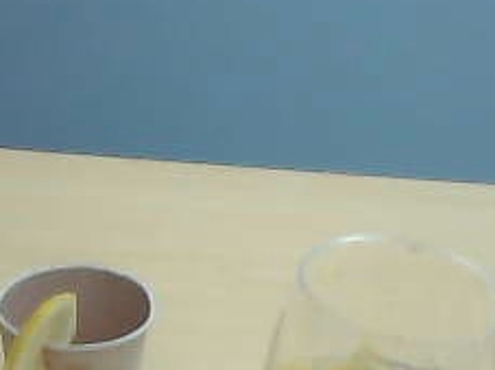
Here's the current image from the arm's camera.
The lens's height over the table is 34 cm.
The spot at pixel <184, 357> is 0 cm above the table.
